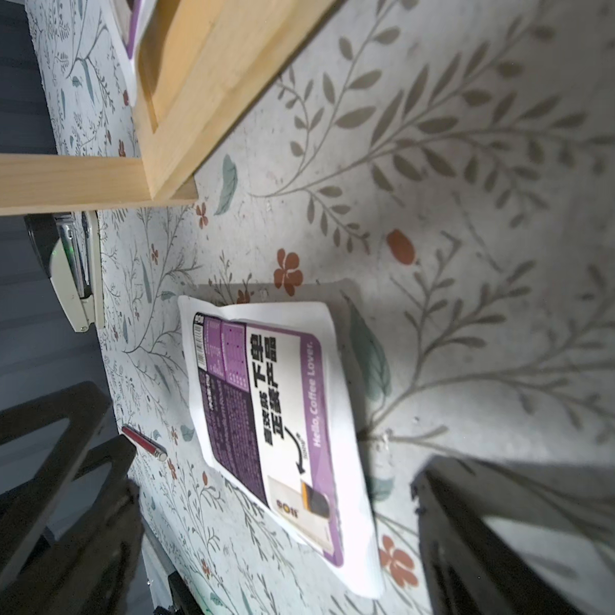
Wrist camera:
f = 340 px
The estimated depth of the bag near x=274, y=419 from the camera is fourteen centimetres.
